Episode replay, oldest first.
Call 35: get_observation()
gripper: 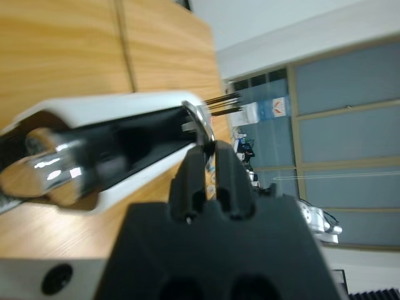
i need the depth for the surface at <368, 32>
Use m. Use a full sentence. The picture puts the surface at <368, 32> at a depth of 1.36 m.
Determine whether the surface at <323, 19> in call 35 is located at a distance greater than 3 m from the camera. No.
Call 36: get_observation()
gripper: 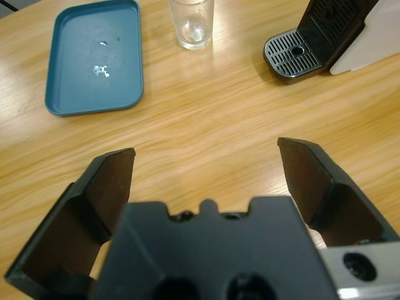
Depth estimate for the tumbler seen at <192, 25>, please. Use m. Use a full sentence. The range from the camera to the tumbler seen at <192, 25> is 0.29 m.
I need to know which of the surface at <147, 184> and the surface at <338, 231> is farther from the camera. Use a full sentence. Of the surface at <147, 184> and the surface at <338, 231>, the more distant from the viewpoint is the surface at <147, 184>.
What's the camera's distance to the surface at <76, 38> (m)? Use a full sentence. From where the picture was taken, the surface at <76, 38> is about 0.35 m away.
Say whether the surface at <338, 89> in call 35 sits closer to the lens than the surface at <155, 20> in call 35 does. No.
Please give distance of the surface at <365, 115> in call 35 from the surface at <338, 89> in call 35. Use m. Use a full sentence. The surface at <338, 89> in call 35 lies at a distance from the surface at <365, 115> in call 35 of about 0.36 m.
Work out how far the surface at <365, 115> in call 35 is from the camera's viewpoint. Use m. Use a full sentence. The surface at <365, 115> in call 35 appears at a camera distance of 1.78 m.
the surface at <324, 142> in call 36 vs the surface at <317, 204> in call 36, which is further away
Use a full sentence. In terms of distance to the camera, between the surface at <324, 142> in call 36 and the surface at <317, 204> in call 36 the larger belongs to the surface at <324, 142> in call 36.
